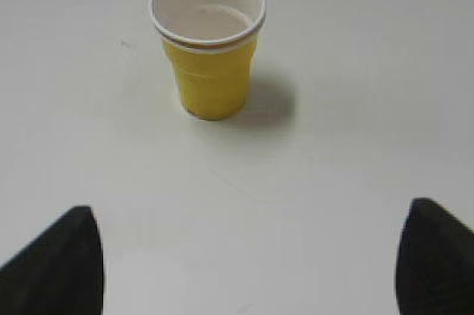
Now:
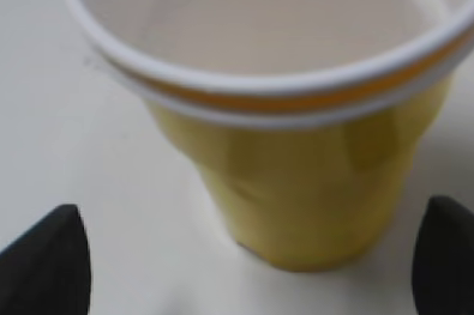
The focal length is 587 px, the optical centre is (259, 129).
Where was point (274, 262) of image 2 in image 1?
[201, 117]
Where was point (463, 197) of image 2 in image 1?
[271, 99]
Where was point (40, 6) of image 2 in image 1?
[97, 20]
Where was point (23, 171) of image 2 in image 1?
[100, 87]
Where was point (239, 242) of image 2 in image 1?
[188, 111]
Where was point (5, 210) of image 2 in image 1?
[94, 100]
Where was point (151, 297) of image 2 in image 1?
[156, 128]
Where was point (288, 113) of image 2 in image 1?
[206, 49]
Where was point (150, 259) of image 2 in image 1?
[155, 117]
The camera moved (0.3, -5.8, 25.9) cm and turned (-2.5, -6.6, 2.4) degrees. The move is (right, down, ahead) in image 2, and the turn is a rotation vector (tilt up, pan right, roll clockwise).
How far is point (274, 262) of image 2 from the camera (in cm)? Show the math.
Match in image 1: (201, 117)
Lens distortion: small
With the camera's turn undone = (201, 117) rotated by (2.5, 6.6, -2.4) degrees = (268, 92)
Parallax in y = 92 - 262 = -170 px
Pixels from centre = 92 - 129 = -37 px
Depth = (focal length · move down - pixels from centre · move ahead) / parallax = (587 · (-5.8) - (-37) · 25.9) / (-170) = (-3404.6 - (-958.3)) / (-170) = -2446.3 / (-170) = 14.4 cm
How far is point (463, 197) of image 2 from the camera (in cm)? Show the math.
Match in image 1: (271, 99)
Lens distortion: small
With the camera's turn undone = (271, 99) rotated by (2.5, 6.6, -2.4) degrees = (337, 71)
Parallax in x = 337 - 463 = -126 px
Pixels from centre = 337 - 259 = 78 px
Depth = (focal length · move right - pixels from centre · move ahead) / parallax = (587 · 0.3 - 78 · 25.9) / (-126) = (176.1 - 2020.2) / (-126) = -1844.1 / (-126) = 14.6 cm
